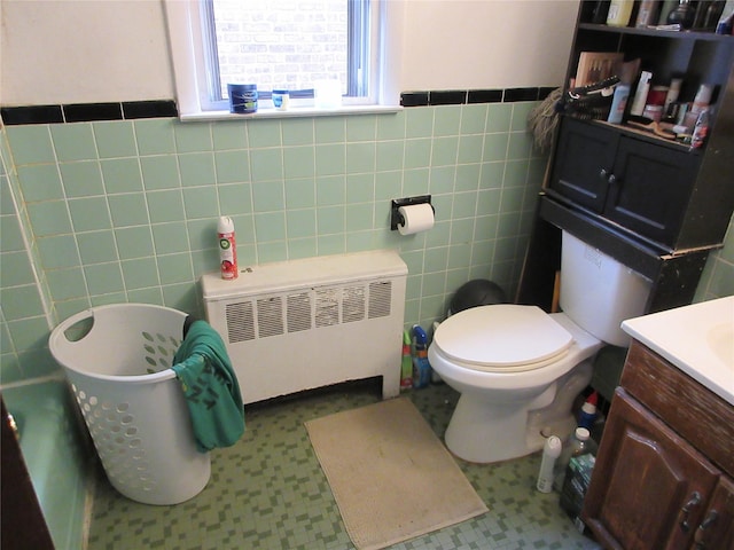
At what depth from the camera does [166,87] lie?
1.59 meters

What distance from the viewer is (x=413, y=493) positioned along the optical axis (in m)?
1.80

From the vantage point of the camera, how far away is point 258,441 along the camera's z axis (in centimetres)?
198

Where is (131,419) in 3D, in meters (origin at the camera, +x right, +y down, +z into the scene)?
(-0.67, 0.41, 1.54)

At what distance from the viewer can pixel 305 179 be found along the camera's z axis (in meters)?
1.84

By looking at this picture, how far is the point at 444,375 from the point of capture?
1.77 meters

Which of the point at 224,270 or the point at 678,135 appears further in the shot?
the point at 224,270

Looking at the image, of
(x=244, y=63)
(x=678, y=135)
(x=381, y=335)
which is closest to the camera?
(x=678, y=135)

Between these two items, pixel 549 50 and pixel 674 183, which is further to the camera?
pixel 549 50

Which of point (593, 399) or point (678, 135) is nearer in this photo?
point (678, 135)

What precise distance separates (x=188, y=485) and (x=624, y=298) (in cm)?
150

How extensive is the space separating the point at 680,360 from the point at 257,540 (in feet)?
4.14

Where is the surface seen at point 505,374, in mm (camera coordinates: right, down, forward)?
(430, 309, 1693)

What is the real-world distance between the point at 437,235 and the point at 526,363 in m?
0.64

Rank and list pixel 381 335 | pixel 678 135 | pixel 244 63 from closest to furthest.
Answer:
pixel 678 135 → pixel 244 63 → pixel 381 335

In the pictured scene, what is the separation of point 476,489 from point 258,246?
1.11m

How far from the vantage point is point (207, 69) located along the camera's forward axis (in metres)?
1.69

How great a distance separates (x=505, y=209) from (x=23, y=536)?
1.86 m

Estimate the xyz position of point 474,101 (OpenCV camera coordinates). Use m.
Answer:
(0.38, -0.61, 1.92)

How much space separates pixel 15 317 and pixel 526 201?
1827mm

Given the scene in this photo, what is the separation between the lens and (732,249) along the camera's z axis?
1.52 m

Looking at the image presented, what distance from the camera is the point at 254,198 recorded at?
181 centimetres

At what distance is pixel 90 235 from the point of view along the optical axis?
168 cm
